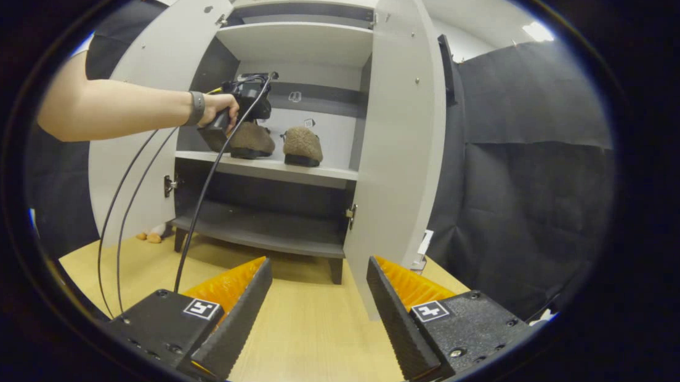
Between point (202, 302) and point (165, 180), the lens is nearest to point (202, 302).
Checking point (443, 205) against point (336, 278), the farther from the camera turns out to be point (443, 205).
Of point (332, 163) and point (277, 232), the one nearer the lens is point (277, 232).
